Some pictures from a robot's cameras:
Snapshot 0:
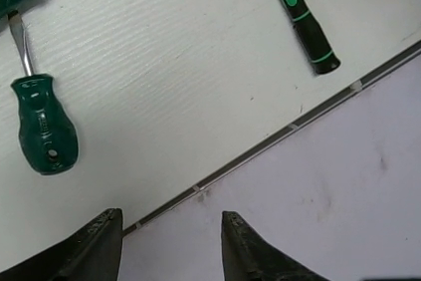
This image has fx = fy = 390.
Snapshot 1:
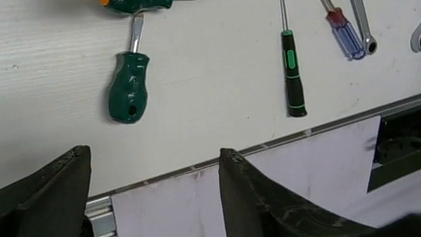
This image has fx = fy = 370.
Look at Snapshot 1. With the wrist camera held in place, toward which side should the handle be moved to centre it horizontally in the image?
Right.
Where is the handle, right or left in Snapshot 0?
Left.
